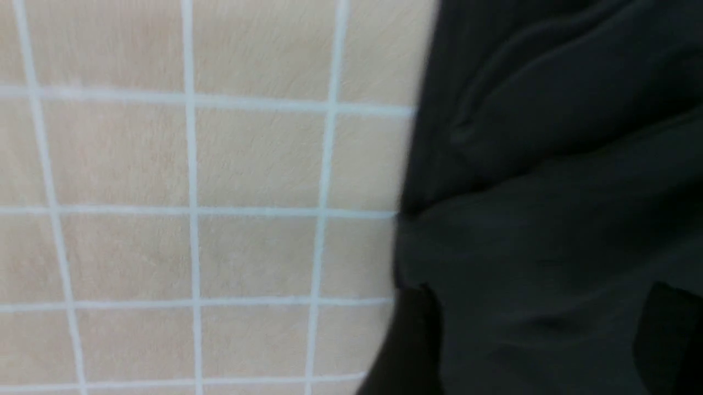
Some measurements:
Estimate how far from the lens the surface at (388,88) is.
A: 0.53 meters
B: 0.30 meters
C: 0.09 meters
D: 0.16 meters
D
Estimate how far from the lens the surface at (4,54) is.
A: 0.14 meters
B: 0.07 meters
A
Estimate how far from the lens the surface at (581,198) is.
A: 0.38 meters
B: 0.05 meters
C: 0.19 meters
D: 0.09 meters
C
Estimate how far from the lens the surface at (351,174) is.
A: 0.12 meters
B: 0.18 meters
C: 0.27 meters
B
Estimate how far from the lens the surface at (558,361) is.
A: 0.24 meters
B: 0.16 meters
A
